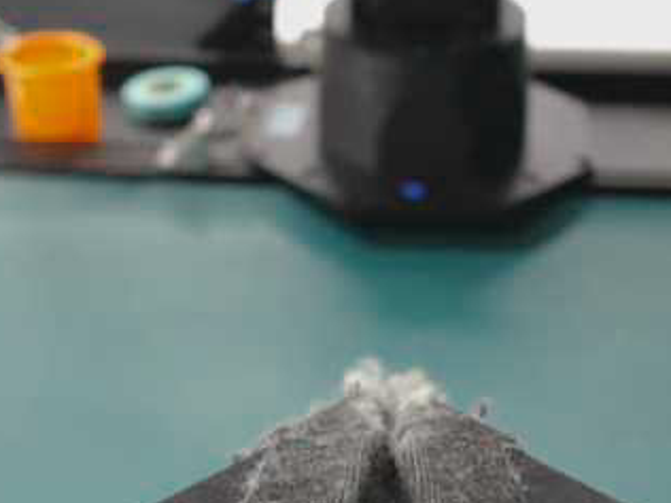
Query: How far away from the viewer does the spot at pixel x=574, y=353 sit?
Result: 68 cm
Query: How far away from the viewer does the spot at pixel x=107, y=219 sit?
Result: 81 cm
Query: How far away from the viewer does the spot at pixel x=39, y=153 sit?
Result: 88 cm
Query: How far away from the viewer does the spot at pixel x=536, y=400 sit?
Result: 65 cm
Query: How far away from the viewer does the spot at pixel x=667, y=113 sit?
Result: 95 cm
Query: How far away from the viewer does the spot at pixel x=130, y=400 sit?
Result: 65 cm
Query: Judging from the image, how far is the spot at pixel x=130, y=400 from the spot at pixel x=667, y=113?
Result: 47 cm
